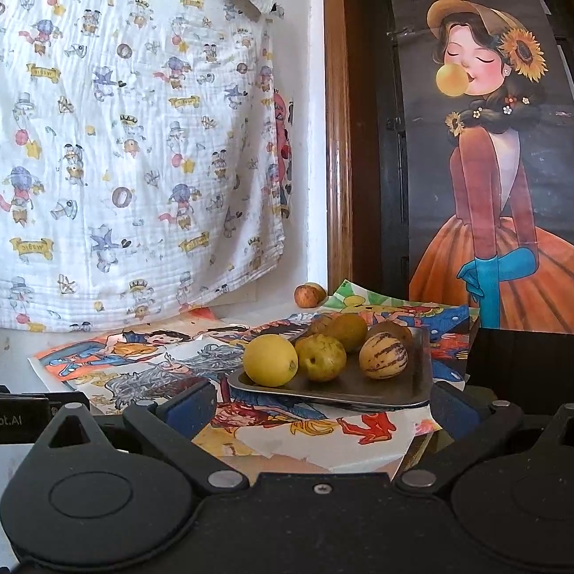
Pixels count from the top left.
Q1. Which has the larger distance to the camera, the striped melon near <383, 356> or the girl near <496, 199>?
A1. the girl

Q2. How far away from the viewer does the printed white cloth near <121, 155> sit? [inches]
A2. 16.5 inches

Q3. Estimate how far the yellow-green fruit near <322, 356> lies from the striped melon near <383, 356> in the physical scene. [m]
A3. 0.063 meters

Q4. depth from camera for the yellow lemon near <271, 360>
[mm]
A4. 316 millimeters

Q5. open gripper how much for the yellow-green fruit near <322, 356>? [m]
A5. 0.050 meters

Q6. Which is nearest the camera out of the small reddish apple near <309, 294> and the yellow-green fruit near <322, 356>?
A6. the yellow-green fruit

